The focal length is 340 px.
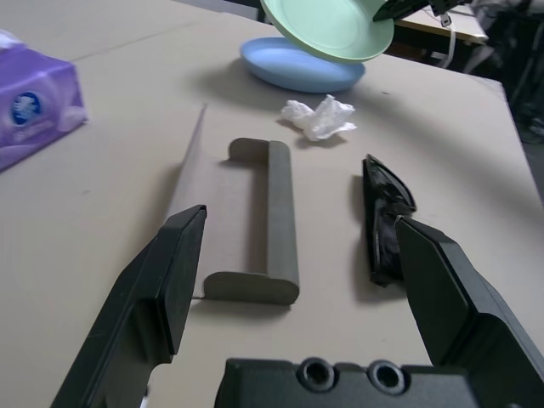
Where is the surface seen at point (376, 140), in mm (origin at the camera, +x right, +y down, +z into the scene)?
(123, -78, 393)

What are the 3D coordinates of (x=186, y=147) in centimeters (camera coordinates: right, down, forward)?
(-8.4, -5.8, 32.7)

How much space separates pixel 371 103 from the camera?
47.2 centimetres

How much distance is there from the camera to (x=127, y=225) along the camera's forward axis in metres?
0.243

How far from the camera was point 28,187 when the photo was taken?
0.841 feet

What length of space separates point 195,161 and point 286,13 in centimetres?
26.1

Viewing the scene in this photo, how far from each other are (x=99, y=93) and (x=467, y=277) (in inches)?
16.35

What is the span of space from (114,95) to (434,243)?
1.289ft

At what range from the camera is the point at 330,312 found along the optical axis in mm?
215

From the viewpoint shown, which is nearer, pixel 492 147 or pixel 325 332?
pixel 325 332

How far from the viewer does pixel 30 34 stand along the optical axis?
1.599 ft

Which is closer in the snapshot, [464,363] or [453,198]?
[464,363]

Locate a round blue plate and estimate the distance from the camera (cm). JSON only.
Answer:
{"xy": [298, 66], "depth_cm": 52.7}

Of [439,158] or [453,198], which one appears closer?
[453,198]

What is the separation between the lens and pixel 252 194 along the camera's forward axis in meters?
0.288

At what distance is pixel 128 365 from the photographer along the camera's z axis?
0.072 meters

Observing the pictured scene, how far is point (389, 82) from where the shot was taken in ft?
1.780

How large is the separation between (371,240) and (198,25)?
583mm
